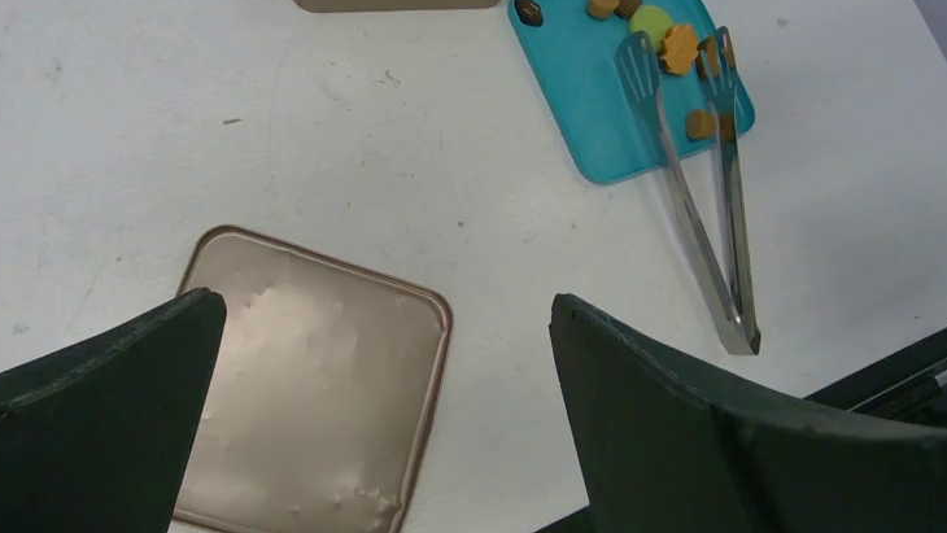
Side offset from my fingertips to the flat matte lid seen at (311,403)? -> Left 5.6 centimeters
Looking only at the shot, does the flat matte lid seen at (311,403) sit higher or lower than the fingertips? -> Lower
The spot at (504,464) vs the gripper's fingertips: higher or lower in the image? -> Lower
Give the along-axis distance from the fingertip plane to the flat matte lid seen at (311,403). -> 7.0 centimeters
